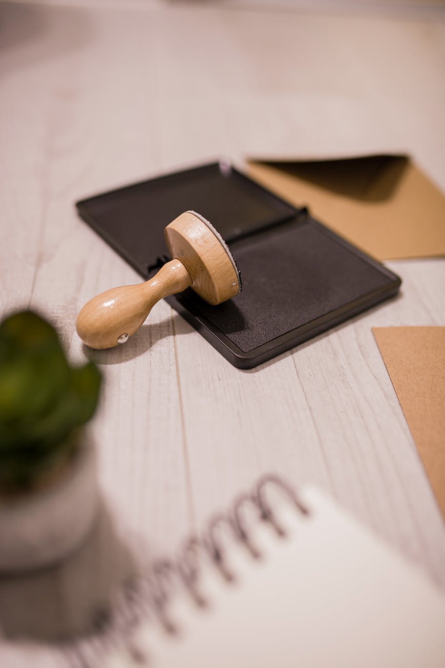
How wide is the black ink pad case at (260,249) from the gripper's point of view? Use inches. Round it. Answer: Roughly 3 inches.
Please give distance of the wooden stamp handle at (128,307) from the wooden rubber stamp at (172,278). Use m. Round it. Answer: I get 0.03 meters.
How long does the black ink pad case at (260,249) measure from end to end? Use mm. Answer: Probably 168 millimeters.
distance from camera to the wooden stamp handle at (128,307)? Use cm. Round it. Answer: It's about 44 centimeters away.
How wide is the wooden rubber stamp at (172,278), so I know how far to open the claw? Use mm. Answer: Around 42 millimeters across.
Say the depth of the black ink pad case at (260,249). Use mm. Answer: It's 518 millimeters away.
